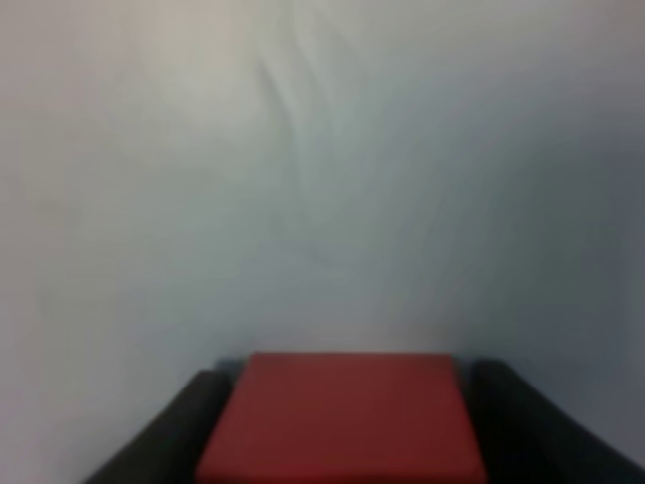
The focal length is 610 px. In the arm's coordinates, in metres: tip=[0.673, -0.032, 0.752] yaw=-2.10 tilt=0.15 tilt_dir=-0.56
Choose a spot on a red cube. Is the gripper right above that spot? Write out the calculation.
Red cube: pixel (343, 408)
Spot straight below the gripper: (344, 401)
Offset right in the image ≈ -0.001 m
Offset up in the image ≈ 0.005 m
Image right, in the arm's axes = (cos(yaw), sin(yaw)) = (cos(-2.10), sin(-2.10)) = (-0.505, -0.863)
Image up, in the arm's axes = (-sin(yaw), cos(yaw)) = (0.863, -0.505)
Move = offset right · image right + offset up · image up = -0.001 · (-0.505, -0.863) + 0.005 · (0.863, -0.505) = (0.005, -0.002) m
New position = tip + move = (0.673, -0.032) + (0.005, -0.002) = (0.678, -0.034) m
Distance to move = √(0.005² + (-0.002)²) = 0.005 m
Lined up (within 0.02 m)? 0.005 < 0.02, so yes
